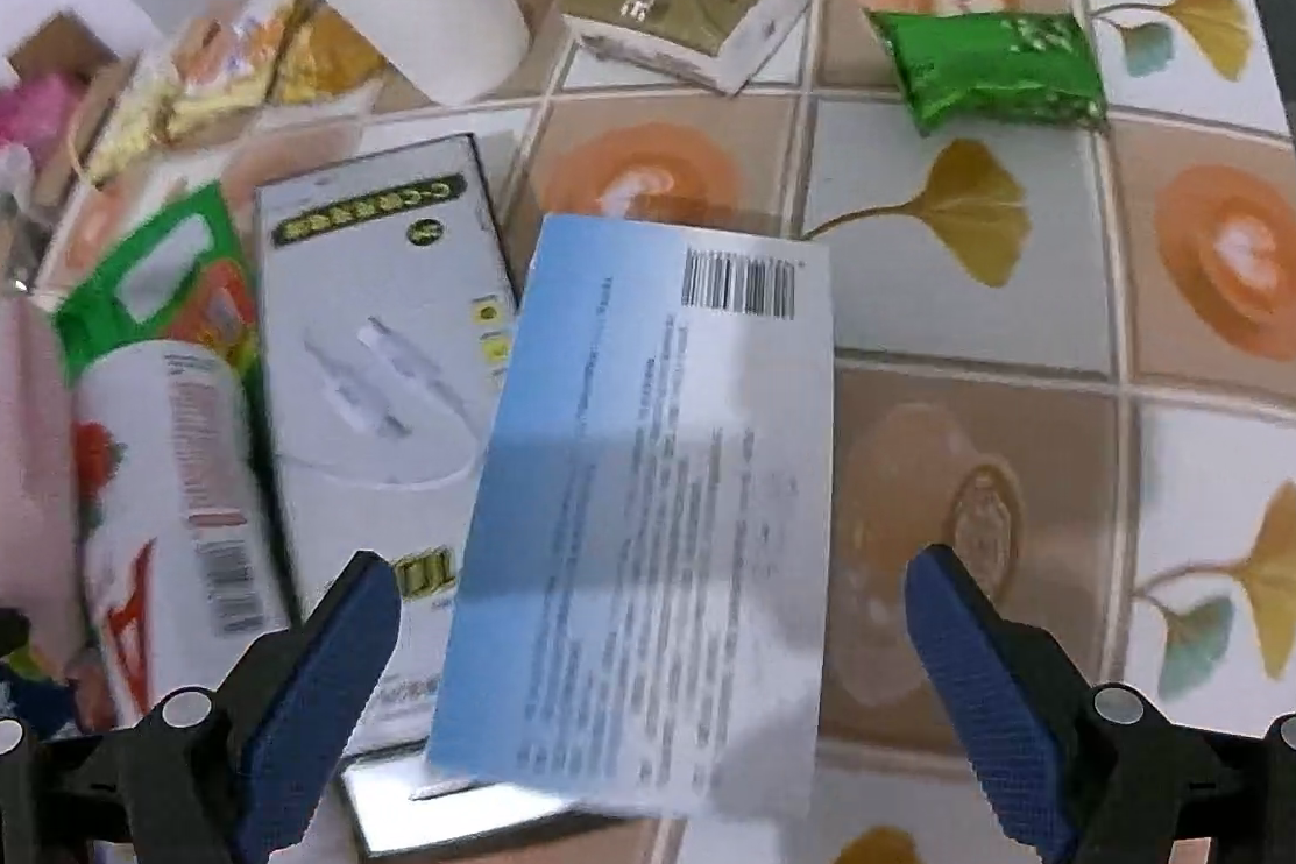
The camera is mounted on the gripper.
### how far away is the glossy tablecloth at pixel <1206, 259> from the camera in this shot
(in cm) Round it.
Roughly 17cm.

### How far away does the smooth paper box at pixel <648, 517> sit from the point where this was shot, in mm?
Roughly 138mm.

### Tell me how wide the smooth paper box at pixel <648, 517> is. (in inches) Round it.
Roughly 3in.

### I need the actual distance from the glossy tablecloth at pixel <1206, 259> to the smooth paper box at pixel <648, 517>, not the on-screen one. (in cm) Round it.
Roughly 18cm.

